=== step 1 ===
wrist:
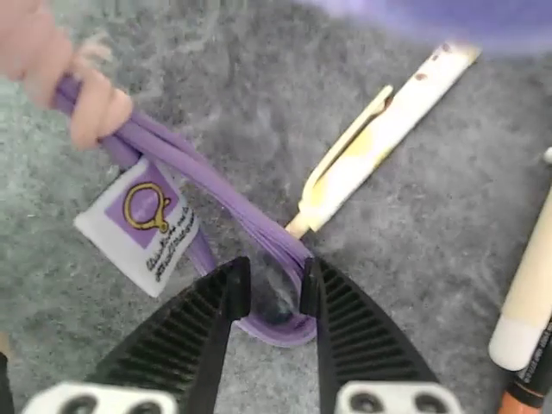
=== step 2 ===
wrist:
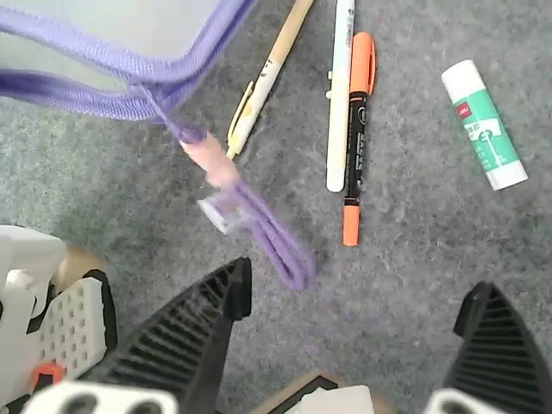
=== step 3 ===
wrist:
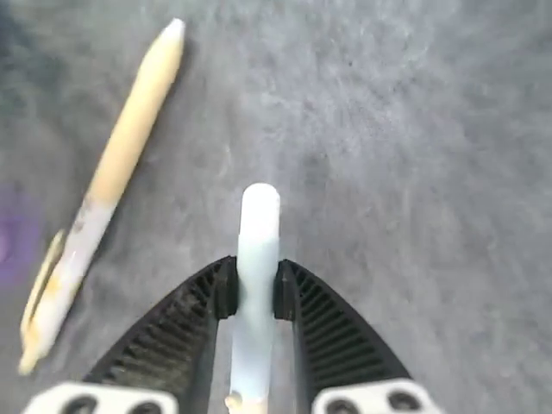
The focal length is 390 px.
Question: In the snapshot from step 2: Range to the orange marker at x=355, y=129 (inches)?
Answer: 10.1

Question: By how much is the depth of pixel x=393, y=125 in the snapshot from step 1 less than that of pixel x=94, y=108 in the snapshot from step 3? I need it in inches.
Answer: 0.8

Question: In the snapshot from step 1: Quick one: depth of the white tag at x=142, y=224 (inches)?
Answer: 4.4

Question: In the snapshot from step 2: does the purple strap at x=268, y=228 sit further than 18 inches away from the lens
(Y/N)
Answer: N.

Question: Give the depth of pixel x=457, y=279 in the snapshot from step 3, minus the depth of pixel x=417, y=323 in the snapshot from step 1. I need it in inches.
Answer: 0.9

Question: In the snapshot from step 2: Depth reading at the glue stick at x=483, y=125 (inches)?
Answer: 9.4

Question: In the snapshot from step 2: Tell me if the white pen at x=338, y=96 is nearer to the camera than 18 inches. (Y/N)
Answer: Y.

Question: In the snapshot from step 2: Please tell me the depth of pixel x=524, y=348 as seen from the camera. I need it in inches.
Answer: 3.4

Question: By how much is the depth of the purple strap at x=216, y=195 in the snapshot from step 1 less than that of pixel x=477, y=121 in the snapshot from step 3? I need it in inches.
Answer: 1.2

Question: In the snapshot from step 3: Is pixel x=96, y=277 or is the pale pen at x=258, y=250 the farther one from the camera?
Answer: pixel x=96, y=277

